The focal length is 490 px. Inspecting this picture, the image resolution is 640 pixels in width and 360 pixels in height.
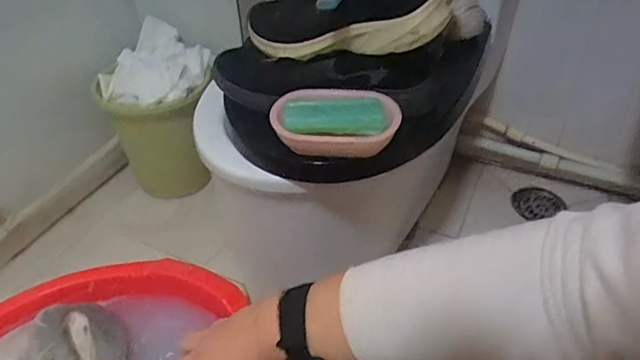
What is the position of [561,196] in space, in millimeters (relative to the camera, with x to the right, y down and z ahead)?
(593, 40, 1192)

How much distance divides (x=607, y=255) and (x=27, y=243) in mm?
1036

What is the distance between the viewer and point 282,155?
595 mm

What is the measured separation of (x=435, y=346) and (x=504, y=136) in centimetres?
97.3

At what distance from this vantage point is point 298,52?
60.3 cm

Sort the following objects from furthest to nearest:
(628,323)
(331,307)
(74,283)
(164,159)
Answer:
(164,159), (74,283), (331,307), (628,323)

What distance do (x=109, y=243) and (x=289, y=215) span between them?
52.2 cm

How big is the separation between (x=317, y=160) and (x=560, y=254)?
0.324 meters

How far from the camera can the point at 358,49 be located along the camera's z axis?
1.862 ft

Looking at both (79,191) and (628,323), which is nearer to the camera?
(628,323)

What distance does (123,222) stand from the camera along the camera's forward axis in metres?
1.062

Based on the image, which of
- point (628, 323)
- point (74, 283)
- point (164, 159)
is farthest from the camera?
point (164, 159)

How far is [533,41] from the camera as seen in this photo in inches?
38.28

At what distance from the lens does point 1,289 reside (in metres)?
0.959

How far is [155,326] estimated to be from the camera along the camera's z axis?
534 millimetres

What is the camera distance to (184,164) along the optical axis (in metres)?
1.019

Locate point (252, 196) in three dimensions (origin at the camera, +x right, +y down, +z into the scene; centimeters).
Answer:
(-9.1, 2.3, 66.3)

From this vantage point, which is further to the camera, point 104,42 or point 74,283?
point 104,42

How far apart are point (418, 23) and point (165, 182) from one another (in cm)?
75.5

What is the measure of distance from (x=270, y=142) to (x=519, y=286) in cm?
37.2

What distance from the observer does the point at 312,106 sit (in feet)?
1.884

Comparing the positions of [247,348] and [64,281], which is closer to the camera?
[247,348]

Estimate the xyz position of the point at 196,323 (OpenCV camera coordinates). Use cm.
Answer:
(-13.4, 15.6, 53.3)
